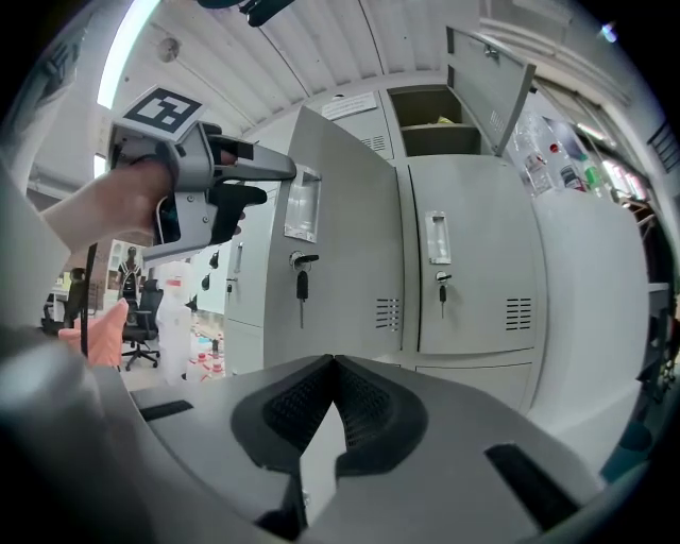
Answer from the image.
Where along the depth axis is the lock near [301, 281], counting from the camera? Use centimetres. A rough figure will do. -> 16 cm
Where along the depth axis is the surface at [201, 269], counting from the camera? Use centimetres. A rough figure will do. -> 200 cm
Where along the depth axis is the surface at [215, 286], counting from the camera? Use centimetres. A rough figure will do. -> 179 cm
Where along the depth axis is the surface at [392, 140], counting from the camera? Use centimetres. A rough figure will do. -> 35 cm
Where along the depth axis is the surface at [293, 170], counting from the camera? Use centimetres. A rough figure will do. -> 16 cm
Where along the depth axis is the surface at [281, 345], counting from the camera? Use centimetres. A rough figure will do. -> 14 cm
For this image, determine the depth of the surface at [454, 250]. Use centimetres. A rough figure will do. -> 27 cm
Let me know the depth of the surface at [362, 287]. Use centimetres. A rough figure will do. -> 22 cm
